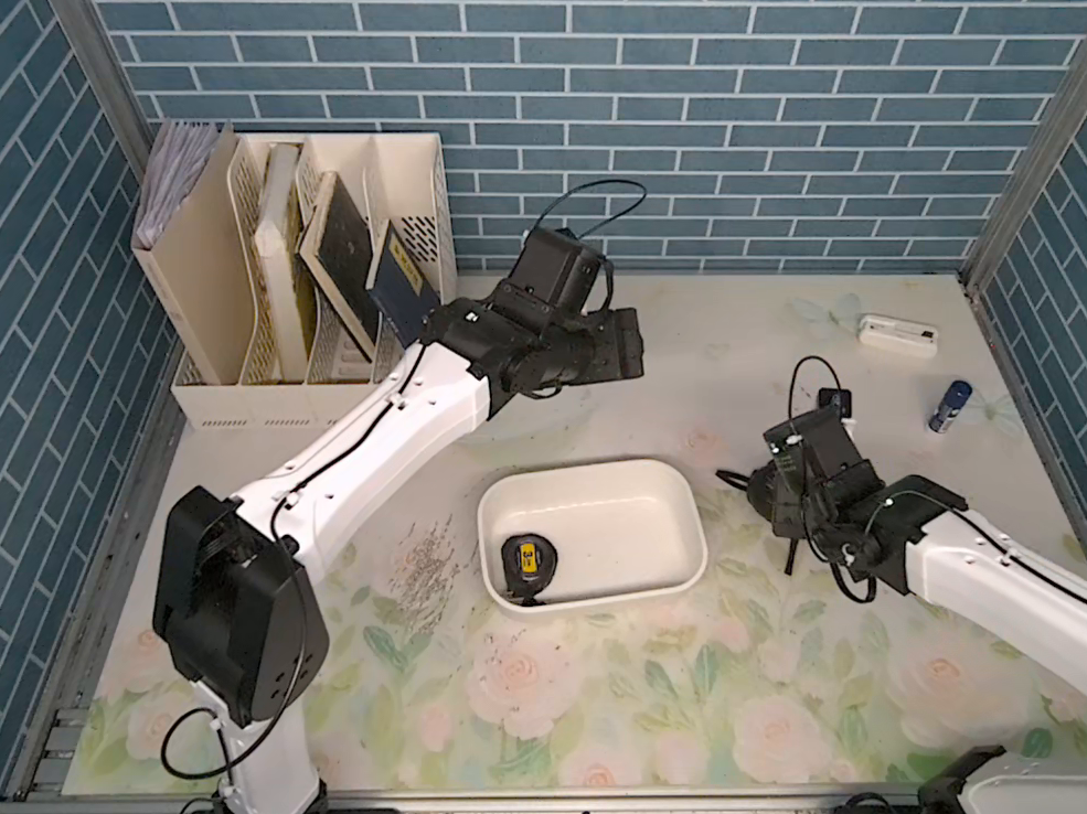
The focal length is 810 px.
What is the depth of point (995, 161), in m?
1.12
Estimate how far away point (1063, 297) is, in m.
1.07
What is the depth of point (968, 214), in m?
1.20
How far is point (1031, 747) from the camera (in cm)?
81.9
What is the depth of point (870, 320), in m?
1.16
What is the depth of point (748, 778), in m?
0.80
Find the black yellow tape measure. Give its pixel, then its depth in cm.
(529, 559), 90.5 cm
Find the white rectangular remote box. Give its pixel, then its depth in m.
(907, 335), 1.138 m
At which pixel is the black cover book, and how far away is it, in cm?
(338, 254), 101.0 cm
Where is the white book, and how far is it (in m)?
(280, 244), 0.899 m
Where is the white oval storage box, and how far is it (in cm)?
(622, 531), 96.2 cm
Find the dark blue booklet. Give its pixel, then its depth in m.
(401, 290), 1.069 m
